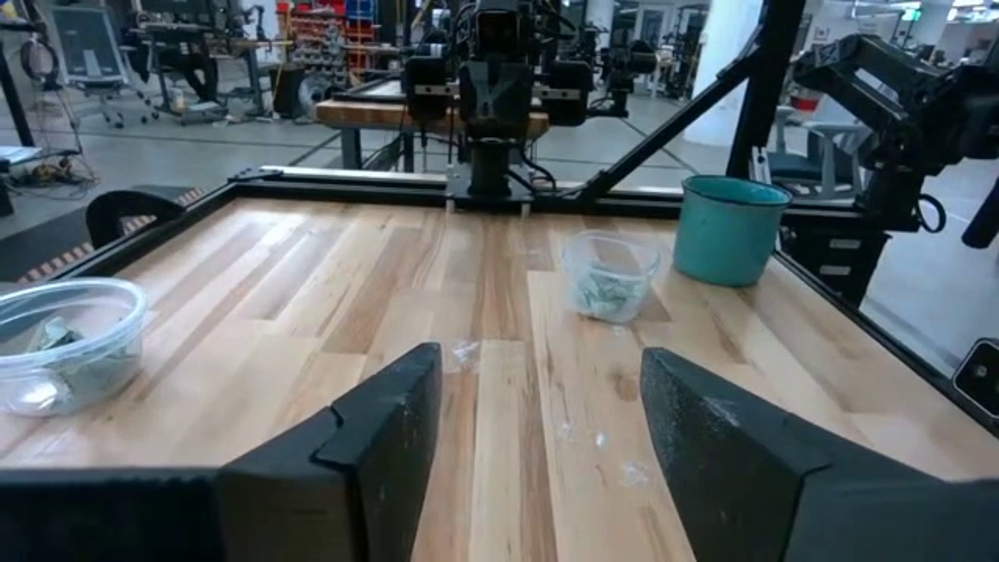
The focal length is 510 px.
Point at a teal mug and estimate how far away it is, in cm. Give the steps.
Position in the image: (734, 208)
Edge pixels: (680, 224), (774, 238)
Apparent size = √((774 − 680)² + (238 − 224)²) = 95 px
True size ≈ 9.5 cm
Depth = focal length × true size ÷ apparent size = 510 × 9.5 ÷ 95 = 51.0 cm
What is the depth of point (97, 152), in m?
3.515
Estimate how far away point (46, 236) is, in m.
2.484
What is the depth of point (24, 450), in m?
0.291
